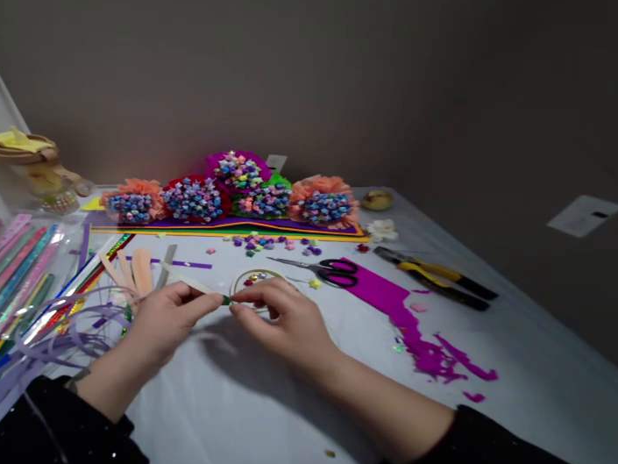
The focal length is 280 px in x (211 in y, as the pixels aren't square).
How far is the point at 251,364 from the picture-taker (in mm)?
308

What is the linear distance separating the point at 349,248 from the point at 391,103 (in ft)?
3.305

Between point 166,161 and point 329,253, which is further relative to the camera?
point 166,161

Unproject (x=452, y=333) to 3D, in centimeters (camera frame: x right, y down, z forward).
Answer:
(16.0, 16.5, 42.4)

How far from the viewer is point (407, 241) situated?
1.872 ft

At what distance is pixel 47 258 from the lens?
1.030 feet

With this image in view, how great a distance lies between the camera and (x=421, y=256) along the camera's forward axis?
0.532 meters

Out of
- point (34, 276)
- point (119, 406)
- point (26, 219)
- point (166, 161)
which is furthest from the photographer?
point (166, 161)

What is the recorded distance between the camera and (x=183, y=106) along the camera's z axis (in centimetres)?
97.4

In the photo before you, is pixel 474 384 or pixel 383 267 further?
pixel 383 267

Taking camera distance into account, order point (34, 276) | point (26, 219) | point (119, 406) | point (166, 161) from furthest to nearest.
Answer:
point (166, 161) > point (26, 219) > point (34, 276) > point (119, 406)

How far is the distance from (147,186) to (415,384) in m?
0.490

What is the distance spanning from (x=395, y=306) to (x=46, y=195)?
2.001 feet

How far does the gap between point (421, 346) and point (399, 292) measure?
0.094m

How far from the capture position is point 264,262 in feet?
1.452

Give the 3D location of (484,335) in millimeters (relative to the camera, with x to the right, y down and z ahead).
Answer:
(196, 167, 436)

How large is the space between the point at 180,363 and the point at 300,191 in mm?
399

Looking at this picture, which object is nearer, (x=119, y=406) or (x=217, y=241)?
(x=119, y=406)

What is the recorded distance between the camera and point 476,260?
570 millimetres

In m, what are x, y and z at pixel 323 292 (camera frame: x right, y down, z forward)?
(0.016, 0.113, 0.423)

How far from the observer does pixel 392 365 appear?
0.366m

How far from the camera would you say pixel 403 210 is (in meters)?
0.677

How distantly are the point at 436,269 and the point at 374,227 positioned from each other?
12.2 cm
